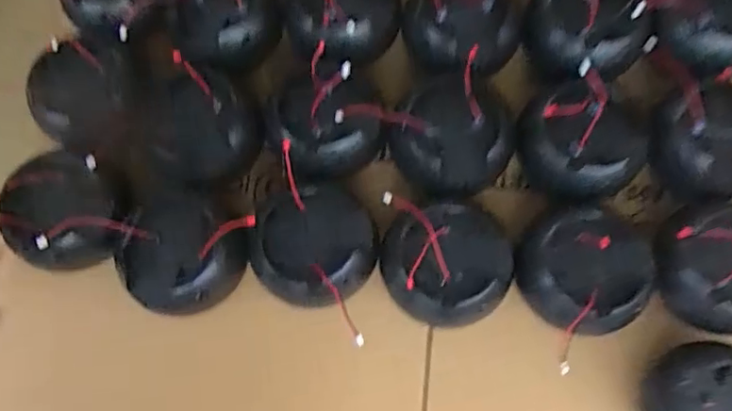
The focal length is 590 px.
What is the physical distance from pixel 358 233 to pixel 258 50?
0.25 metres

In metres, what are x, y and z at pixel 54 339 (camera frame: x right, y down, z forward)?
(-0.365, 0.157, 0.692)

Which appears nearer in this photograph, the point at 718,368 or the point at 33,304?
the point at 718,368

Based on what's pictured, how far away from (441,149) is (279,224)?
18.0 cm

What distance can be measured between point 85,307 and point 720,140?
2.352ft

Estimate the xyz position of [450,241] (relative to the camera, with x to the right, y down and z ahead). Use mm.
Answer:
(84, 36, 587)

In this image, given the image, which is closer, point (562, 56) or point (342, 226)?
point (342, 226)

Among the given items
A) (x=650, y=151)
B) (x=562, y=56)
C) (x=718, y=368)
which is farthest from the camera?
(x=562, y=56)

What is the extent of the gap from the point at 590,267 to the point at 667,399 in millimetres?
138

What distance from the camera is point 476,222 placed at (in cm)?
59.2

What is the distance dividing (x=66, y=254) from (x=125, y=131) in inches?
5.63

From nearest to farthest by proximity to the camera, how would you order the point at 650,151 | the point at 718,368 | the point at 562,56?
the point at 718,368 < the point at 650,151 < the point at 562,56

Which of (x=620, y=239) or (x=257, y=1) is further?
(x=257, y=1)

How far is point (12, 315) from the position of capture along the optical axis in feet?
2.20

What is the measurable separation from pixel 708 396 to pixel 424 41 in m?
0.45

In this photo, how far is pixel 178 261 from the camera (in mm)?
592

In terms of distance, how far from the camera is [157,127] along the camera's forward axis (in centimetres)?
64.5

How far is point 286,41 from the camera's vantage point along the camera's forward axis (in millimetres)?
672

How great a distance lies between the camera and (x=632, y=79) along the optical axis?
25.93 inches

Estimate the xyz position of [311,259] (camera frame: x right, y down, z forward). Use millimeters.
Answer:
(-52, 52, 567)

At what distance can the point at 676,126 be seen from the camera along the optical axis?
0.60 meters

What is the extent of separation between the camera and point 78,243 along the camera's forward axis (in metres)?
0.58

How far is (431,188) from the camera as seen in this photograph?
0.62m
